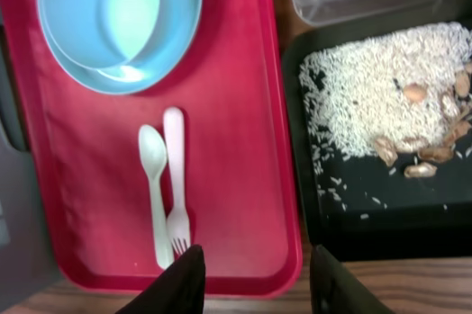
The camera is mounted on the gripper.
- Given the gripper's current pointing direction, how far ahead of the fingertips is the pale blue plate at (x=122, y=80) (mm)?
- About 233 mm, forward only.
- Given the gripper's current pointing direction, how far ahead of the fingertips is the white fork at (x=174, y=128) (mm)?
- About 206 mm, forward only.
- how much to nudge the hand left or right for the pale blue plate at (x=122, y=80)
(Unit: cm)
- Roughly 14 cm to the left.
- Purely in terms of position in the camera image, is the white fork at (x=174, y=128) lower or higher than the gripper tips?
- The white fork at (x=174, y=128) is higher in the camera image.
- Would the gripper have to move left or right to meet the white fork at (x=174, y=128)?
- Left, that's it.
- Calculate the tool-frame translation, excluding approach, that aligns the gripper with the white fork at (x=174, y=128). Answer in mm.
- It's 85 mm to the left and 30 mm down in the gripper's frame.
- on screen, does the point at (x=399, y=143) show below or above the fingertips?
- In the photo, the point at (x=399, y=143) is above the fingertips.
